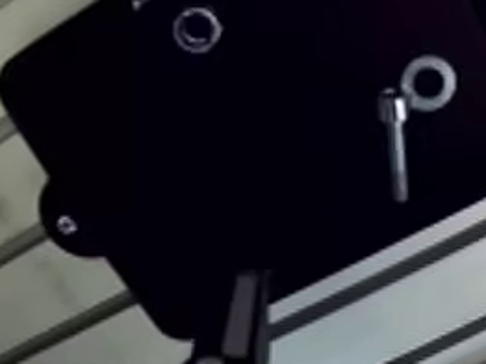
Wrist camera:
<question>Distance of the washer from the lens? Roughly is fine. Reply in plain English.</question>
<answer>Its depth is about 290 millimetres.</answer>
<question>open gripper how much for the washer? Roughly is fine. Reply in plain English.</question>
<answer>Something like 23 millimetres.</answer>
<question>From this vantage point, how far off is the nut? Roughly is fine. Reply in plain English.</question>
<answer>Somewhere near 273 millimetres.</answer>
